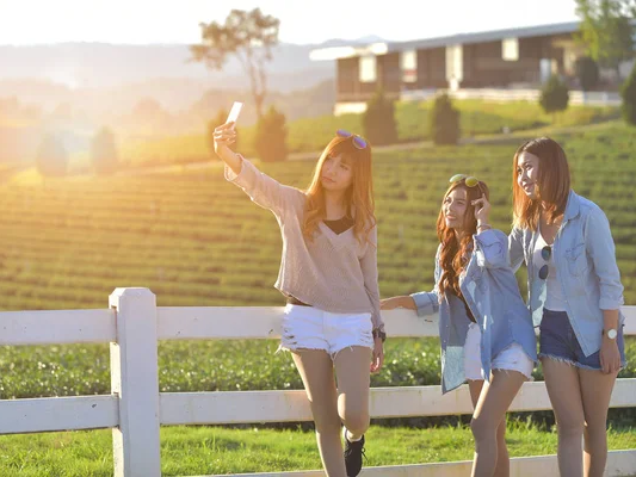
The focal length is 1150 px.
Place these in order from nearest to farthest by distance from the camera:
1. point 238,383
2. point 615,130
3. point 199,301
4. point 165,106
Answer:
point 238,383 → point 199,301 → point 615,130 → point 165,106

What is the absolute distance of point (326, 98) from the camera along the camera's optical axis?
3101 inches

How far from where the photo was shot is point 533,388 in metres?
5.75

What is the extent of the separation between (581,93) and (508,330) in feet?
140

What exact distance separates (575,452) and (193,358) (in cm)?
709

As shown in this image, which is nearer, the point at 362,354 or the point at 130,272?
the point at 362,354

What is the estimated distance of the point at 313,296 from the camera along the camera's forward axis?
4.97 m

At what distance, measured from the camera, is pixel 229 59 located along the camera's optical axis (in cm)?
6121

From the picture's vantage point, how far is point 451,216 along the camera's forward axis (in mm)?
5068

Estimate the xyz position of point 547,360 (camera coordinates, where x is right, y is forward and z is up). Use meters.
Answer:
(0.96, 4.87, -0.51)

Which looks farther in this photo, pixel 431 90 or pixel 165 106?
pixel 165 106

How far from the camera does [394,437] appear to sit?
8255mm

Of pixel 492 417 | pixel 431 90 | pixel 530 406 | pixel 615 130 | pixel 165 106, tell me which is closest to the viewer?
pixel 492 417

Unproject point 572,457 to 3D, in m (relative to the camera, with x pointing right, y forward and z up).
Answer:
(1.06, 4.82, -0.91)

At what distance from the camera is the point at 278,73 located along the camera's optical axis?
237ft

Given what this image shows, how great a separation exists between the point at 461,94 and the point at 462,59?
278 cm

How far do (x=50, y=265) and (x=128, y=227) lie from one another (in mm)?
3730

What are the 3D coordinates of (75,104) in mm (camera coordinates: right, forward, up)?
(-14219, 67628, 7880)

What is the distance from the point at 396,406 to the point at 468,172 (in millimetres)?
34089

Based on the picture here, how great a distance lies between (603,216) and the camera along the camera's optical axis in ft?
15.8

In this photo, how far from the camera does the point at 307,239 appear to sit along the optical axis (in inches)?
197

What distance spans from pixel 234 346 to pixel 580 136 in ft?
96.0

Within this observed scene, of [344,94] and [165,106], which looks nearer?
[344,94]
